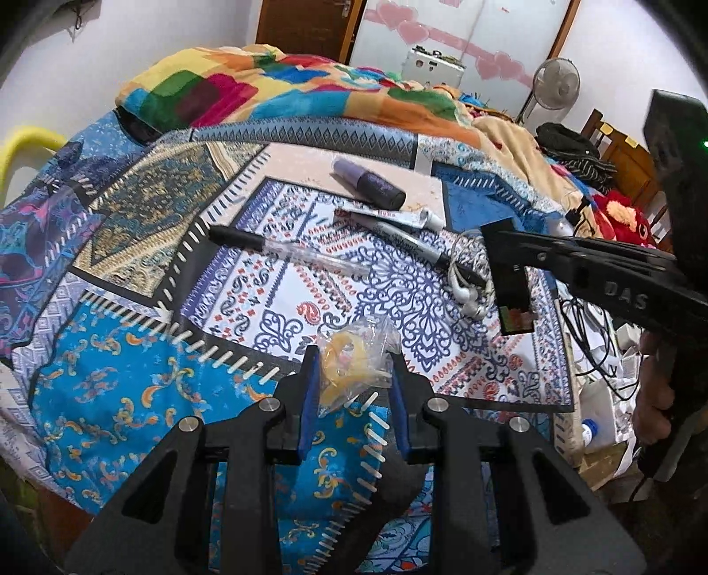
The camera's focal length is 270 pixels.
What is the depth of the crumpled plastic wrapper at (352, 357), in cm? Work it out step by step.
Physical size ≈ 2.9 cm
Edges: (341, 329), (366, 389)
Apparent size = √((366 − 341)² + (389 − 329)²) = 65 px
Distance = focal length × physical size ÷ apparent size = 270 × 2.9 ÷ 65 = 12.0 cm
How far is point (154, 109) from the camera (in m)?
0.34
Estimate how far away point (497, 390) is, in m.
0.16
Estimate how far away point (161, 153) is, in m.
0.25
